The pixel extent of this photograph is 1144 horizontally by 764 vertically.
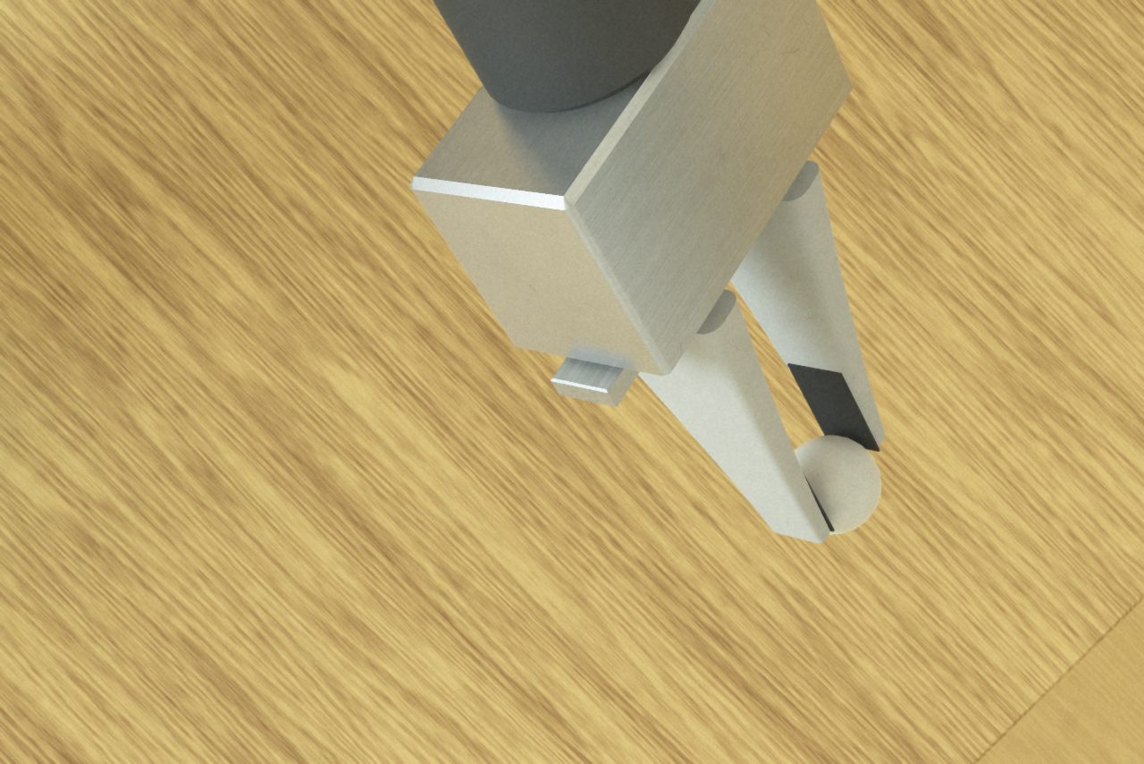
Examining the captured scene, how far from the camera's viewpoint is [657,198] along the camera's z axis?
41.8cm

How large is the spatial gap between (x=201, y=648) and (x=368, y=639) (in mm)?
72

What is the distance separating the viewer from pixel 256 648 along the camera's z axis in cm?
86.3

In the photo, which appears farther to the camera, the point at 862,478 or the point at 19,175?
the point at 19,175

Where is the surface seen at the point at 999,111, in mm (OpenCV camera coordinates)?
(184, -116, 859)

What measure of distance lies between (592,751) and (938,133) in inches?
12.03

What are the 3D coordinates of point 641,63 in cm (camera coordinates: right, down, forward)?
(1.4, -6.5, 40.7)

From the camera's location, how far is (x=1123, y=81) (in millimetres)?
859

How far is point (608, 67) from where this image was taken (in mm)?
405

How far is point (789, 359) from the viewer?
521 mm

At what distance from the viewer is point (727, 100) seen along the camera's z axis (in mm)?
432

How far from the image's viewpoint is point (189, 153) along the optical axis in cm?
86.0

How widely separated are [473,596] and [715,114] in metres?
0.465

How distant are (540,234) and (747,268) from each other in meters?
0.100

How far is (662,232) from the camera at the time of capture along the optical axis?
1.383 feet

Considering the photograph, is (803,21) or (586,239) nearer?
(586,239)

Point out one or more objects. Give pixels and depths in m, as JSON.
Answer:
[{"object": "ball", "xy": [841, 479], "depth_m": 0.521}]

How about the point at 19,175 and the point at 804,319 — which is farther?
the point at 19,175
